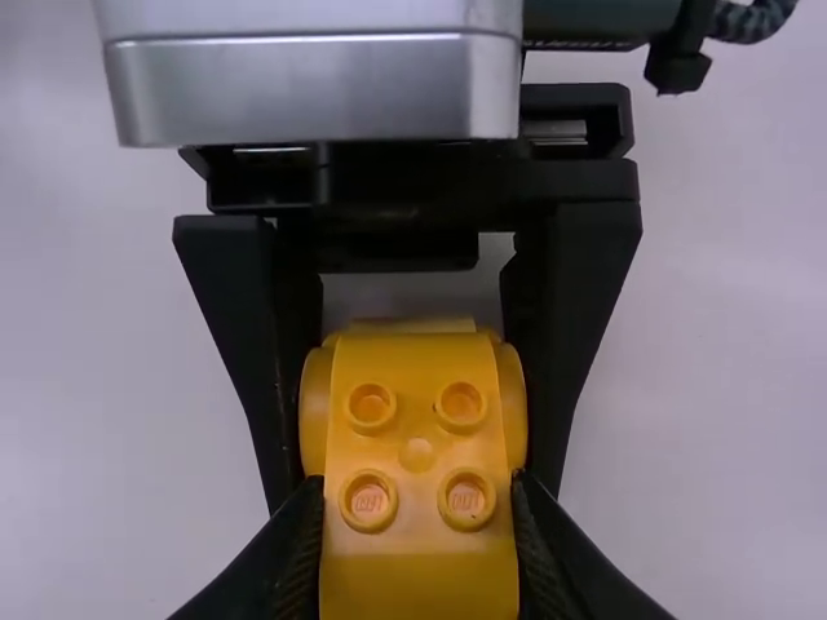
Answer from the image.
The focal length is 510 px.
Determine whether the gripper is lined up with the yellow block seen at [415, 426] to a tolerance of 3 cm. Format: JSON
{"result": true}

